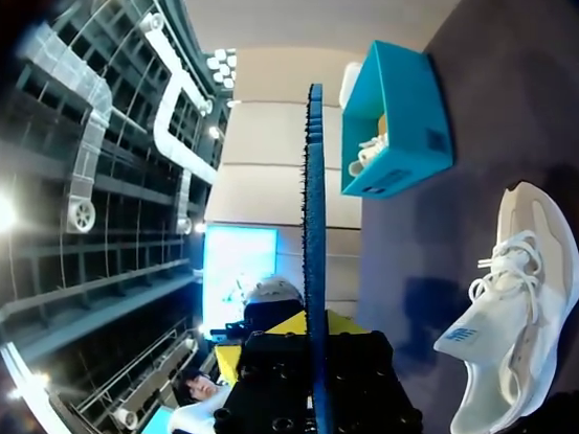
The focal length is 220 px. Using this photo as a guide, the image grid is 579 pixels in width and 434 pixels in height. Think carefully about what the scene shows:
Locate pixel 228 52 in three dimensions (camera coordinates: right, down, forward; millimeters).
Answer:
(-1563, -3849, 3989)

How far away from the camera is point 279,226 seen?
192.8 centimetres

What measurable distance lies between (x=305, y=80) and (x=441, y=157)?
2.006 metres

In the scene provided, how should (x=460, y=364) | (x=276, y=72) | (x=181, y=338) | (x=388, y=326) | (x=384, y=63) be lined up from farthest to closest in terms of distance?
(x=181, y=338) → (x=276, y=72) → (x=388, y=326) → (x=384, y=63) → (x=460, y=364)

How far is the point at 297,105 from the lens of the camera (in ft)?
7.581

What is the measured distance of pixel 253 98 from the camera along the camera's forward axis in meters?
2.271

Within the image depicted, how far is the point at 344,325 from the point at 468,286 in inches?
12.37

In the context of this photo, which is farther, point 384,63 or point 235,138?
point 235,138

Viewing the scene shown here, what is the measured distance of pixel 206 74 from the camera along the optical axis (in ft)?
15.682

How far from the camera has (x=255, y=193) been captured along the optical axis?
2074 millimetres

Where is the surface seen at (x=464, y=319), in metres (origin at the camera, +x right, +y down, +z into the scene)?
(0.140, 0.083, 0.123)

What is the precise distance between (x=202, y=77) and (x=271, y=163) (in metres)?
4.792

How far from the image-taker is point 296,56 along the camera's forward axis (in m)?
1.545

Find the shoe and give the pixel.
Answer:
[518, 307]

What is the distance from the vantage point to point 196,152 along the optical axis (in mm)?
6049

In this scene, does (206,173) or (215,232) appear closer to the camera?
(215,232)

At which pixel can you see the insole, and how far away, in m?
(313, 213), 0.079 m

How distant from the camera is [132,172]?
4.154m

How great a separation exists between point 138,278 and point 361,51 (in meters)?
6.520
